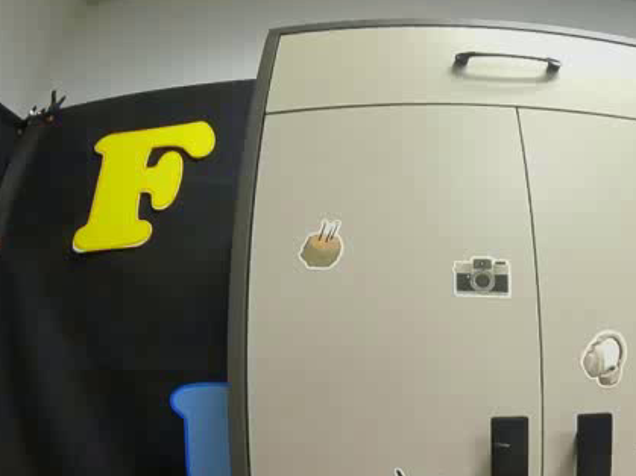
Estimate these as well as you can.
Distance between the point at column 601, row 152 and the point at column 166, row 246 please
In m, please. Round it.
0.73
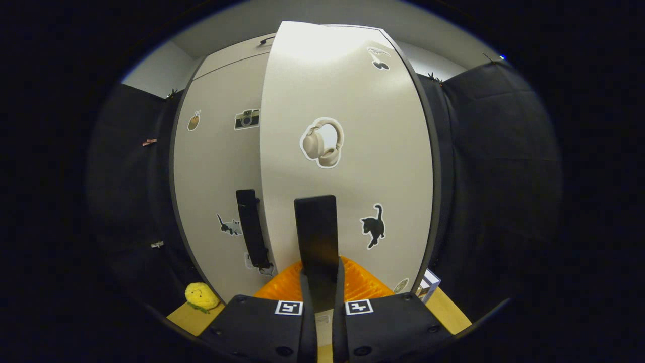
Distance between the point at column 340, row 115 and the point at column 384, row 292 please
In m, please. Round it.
0.18
